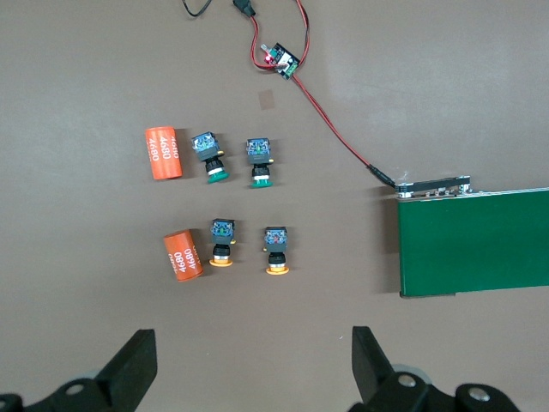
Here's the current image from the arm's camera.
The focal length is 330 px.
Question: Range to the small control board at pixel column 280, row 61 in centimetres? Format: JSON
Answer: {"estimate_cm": 52.5}

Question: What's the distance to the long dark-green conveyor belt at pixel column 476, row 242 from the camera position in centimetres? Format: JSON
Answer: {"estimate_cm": 49.5}

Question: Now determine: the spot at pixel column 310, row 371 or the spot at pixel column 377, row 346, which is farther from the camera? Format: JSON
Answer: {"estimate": "spot at pixel column 310, row 371"}

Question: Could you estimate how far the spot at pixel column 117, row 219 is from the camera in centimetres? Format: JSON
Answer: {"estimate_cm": 59.0}

